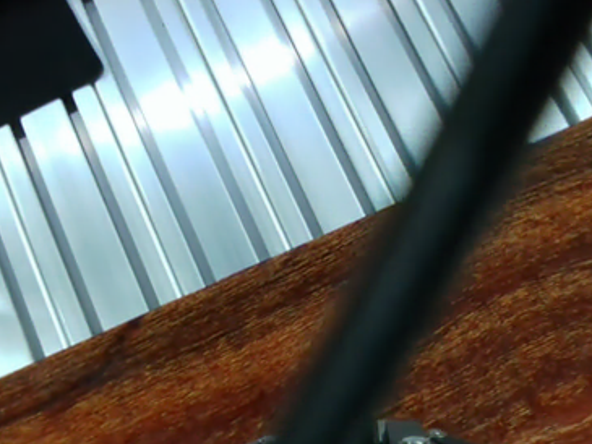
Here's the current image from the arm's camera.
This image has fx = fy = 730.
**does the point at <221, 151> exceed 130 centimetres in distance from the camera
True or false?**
false

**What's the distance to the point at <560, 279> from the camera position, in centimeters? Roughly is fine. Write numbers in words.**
forty-eight centimetres

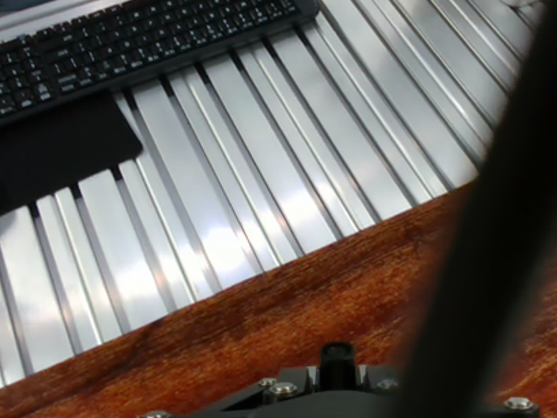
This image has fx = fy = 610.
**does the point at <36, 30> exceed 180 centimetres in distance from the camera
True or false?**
false

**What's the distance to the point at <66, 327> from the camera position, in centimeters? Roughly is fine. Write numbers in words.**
fifty-four centimetres

